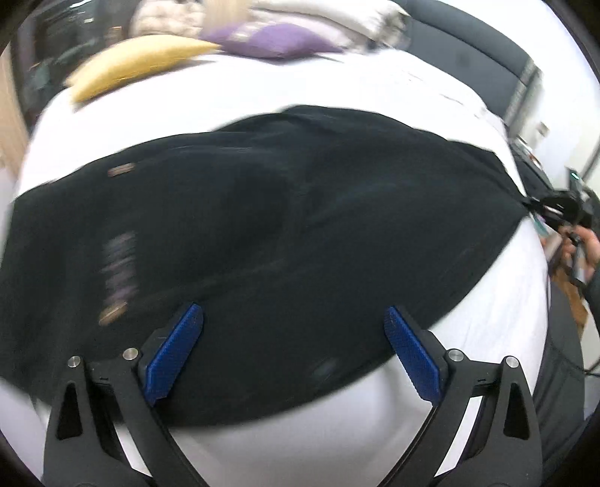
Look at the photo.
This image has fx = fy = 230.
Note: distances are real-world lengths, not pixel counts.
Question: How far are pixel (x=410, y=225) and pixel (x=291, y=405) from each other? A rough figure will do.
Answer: 6in

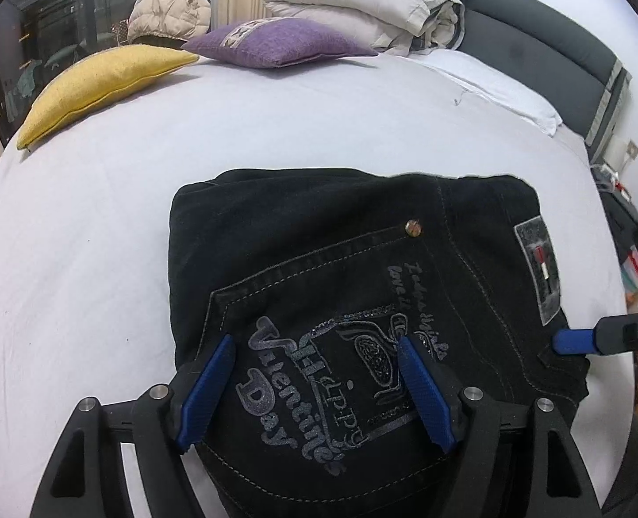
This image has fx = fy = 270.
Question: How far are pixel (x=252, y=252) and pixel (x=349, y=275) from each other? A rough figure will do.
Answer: 2in

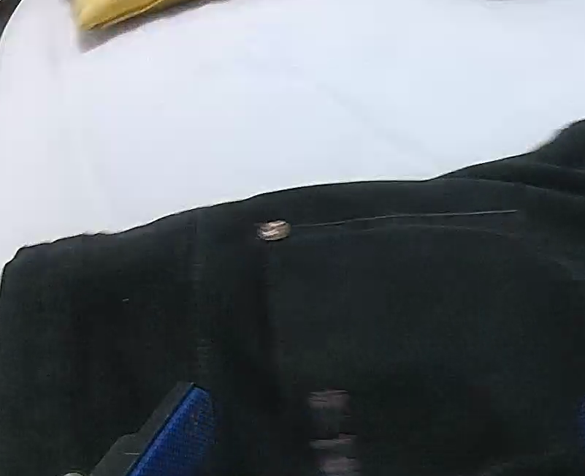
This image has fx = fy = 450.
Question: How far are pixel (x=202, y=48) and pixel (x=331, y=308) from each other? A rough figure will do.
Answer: 14in

